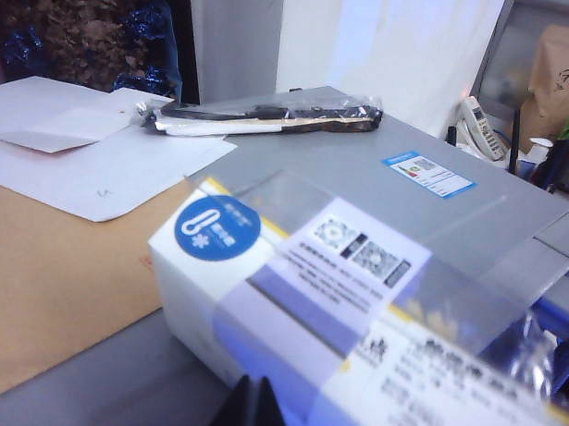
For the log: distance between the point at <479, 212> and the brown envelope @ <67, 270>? Approx. 0.267 m
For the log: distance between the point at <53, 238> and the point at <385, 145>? Approx. 0.271 m
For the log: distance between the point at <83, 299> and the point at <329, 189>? Approx. 0.173 m
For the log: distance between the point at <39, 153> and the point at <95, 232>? Approx. 0.097 m
